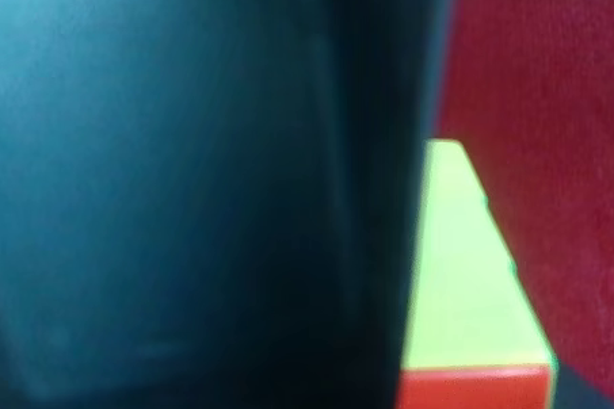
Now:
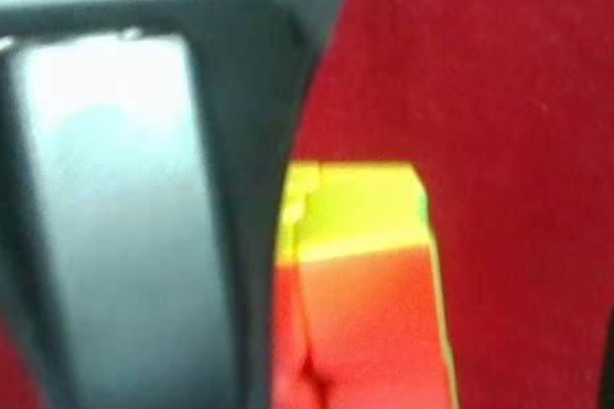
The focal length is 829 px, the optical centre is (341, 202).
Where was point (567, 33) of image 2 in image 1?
out of view
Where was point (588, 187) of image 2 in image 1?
[567, 35]
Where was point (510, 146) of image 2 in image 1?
out of view
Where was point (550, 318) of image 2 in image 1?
[511, 179]
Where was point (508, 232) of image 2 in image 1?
[473, 80]
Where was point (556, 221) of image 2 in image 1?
[527, 71]
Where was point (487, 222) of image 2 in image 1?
[450, 68]
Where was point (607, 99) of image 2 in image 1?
out of view
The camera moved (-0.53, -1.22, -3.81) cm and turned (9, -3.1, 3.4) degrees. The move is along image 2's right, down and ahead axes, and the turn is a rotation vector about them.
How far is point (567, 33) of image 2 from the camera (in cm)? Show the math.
Match in image 1: out of view, so can't triangulate
Estimated depth ≈ 37.5 cm
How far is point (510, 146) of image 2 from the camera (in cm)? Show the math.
Match in image 1: out of view, so can't triangulate
Estimated depth ≈ 35.2 cm
